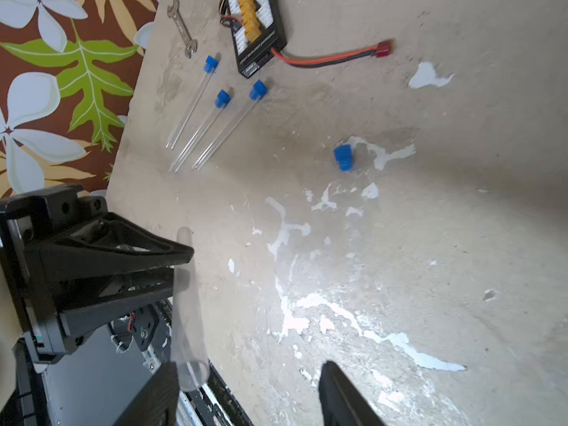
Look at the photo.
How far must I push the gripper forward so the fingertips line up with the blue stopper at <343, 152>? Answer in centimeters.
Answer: 19.2
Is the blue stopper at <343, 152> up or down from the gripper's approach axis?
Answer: up
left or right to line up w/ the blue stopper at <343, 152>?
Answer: right
